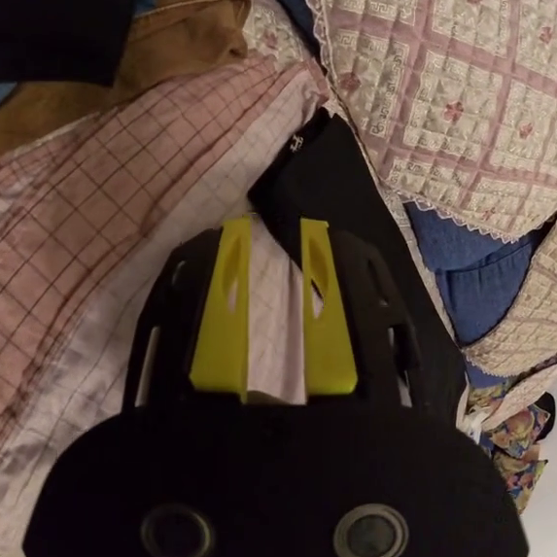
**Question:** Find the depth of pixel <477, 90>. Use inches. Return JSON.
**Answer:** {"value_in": 21.2}

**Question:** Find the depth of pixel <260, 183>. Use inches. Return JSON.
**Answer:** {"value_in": 16.9}

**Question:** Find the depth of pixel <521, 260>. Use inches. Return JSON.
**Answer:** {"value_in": 42.3}

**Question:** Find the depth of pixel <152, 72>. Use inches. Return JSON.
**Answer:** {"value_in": 11.2}

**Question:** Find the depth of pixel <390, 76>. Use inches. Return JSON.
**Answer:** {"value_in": 22.9}

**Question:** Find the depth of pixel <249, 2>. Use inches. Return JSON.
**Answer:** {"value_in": 14.9}

